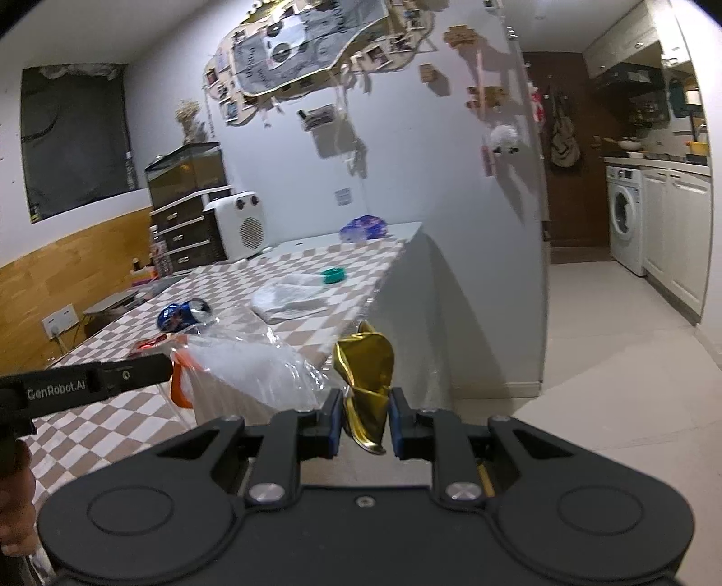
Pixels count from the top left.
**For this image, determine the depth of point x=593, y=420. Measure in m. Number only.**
1.037

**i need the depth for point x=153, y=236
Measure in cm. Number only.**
115.9

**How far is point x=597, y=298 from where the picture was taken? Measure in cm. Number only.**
186.7

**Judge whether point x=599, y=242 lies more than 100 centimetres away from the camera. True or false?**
True.

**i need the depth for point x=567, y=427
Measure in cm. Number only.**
105.7

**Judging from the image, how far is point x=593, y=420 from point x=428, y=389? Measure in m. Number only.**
0.748

